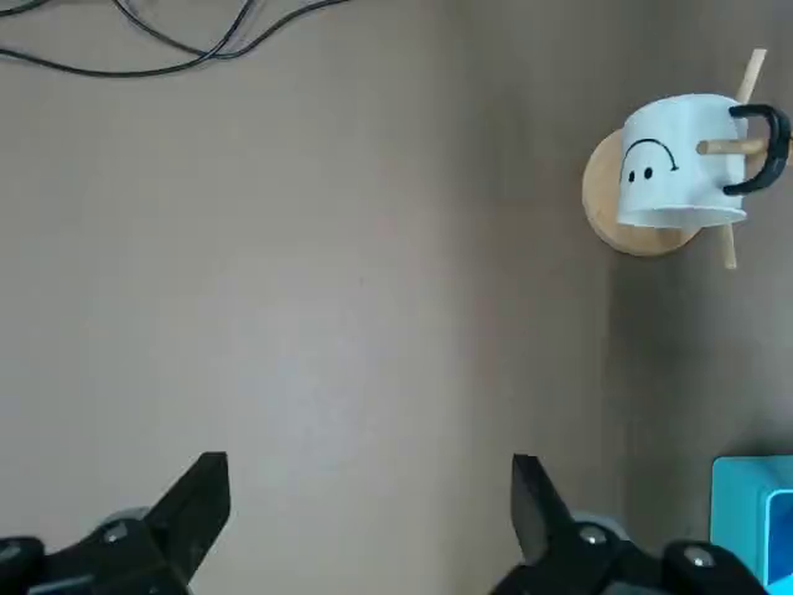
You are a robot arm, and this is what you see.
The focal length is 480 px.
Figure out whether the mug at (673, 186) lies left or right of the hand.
Right
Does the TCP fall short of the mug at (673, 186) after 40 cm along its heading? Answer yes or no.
No
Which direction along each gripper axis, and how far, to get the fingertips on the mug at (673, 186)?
21.2 cm right / 11.3 cm up / 22.4 cm forward
